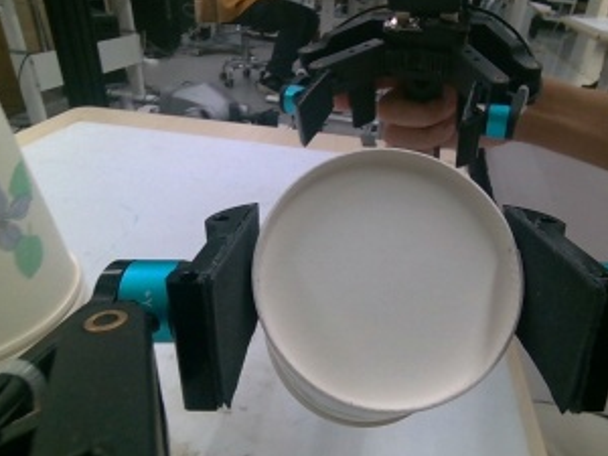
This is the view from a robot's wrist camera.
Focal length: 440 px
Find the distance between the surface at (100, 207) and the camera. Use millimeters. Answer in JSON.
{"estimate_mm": 420}
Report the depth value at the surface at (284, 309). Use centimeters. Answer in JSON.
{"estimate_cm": 8.2}
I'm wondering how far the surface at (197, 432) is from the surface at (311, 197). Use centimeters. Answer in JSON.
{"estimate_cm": 19.0}
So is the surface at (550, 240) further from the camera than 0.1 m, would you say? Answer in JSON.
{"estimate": false}
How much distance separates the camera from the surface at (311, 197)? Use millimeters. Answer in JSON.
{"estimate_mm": 84}
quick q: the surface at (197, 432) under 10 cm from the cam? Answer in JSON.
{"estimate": false}
